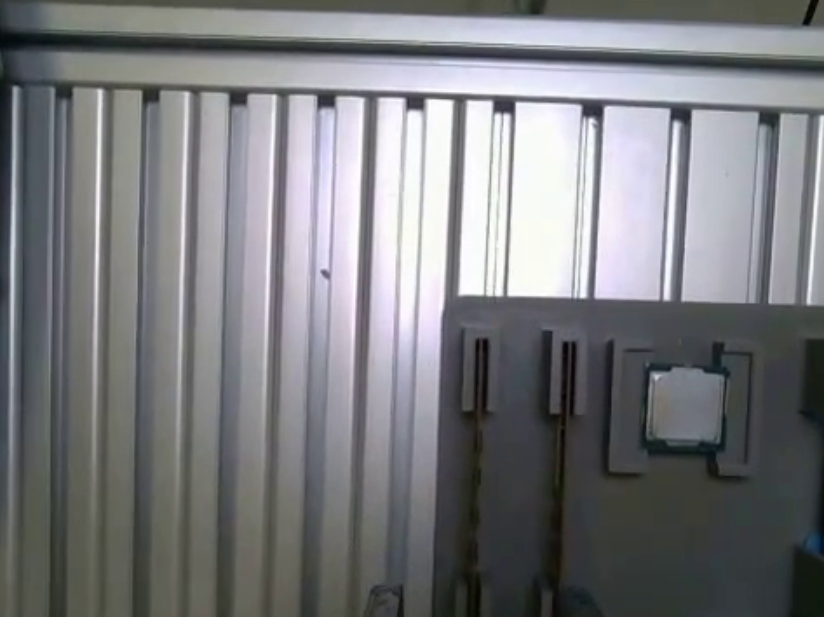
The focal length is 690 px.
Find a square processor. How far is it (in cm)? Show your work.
Location: (683, 408)
Endpoints: (682, 452), (687, 366)
Span in the image = √((687 - 682)² + (452 - 366)²) = 86 px
Real span ≈ 3.6 cm
Depth = focal length × real span / span in the image = 690 × 3.6 / 86 = 28.9 cm
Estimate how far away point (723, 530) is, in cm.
30.2
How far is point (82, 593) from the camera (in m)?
0.32
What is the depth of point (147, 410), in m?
0.31
